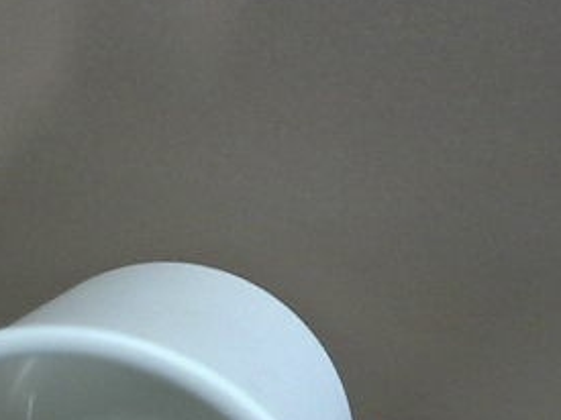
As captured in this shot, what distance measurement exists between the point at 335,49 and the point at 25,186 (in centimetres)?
8.4

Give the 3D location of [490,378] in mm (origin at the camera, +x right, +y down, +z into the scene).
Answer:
(50, 40, 229)

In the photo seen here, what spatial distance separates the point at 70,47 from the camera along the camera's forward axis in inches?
9.01

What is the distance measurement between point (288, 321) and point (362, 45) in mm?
68

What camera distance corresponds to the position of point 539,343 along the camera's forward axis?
8.92 inches

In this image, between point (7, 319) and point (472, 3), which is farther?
point (7, 319)

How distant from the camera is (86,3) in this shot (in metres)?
0.227

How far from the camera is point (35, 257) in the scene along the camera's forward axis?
0.236 meters

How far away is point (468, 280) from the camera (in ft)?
0.743

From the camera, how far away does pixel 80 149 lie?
232mm

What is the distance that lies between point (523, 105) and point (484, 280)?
0.043 metres

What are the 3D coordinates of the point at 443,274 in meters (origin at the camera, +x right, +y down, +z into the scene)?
(0.039, 0.015, 0.227)

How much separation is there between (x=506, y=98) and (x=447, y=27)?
0.022 m

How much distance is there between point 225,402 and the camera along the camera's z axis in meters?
0.149

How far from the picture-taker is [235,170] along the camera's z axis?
229 mm

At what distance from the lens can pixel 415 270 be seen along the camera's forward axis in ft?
0.746

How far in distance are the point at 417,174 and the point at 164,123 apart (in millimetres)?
62

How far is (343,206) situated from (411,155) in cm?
2.0

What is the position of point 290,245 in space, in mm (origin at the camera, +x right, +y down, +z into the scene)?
(2, 9, 230)
